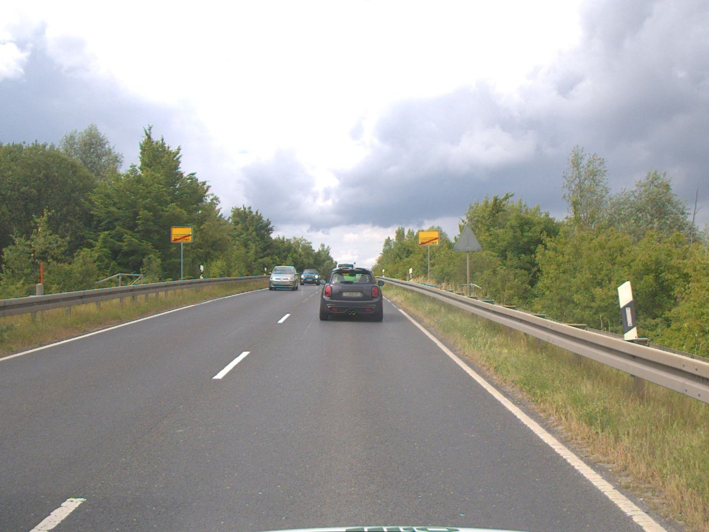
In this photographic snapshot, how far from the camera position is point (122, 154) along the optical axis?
177 ft

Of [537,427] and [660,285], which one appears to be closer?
[537,427]

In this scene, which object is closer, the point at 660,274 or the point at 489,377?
the point at 489,377

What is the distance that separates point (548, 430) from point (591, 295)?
7022 millimetres

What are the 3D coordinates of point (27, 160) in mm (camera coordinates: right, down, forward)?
(-17273, -5296, 38008)

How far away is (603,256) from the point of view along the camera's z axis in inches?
558

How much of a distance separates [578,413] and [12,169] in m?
35.8

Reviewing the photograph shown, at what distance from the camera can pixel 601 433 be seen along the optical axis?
248 inches

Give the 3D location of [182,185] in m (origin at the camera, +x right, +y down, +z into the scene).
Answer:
(-10.00, -4.49, 41.80)

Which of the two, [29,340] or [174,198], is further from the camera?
[174,198]

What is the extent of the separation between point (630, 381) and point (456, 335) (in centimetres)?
724

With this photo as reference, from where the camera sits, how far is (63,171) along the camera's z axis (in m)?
39.0

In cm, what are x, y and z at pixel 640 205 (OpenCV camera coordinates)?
(1252, -255, 3113)

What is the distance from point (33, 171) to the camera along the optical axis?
40.2m

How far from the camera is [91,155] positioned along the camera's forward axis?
5287cm

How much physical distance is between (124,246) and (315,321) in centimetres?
2125

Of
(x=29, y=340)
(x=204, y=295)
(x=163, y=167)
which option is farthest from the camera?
(x=163, y=167)

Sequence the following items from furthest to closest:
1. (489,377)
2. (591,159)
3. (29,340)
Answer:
(591,159)
(29,340)
(489,377)

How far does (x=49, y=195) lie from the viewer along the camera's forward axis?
38430 mm

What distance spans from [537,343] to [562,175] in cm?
2578

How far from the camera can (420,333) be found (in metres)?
16.2

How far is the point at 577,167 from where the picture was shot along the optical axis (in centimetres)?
3538

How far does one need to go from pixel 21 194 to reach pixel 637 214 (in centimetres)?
3021
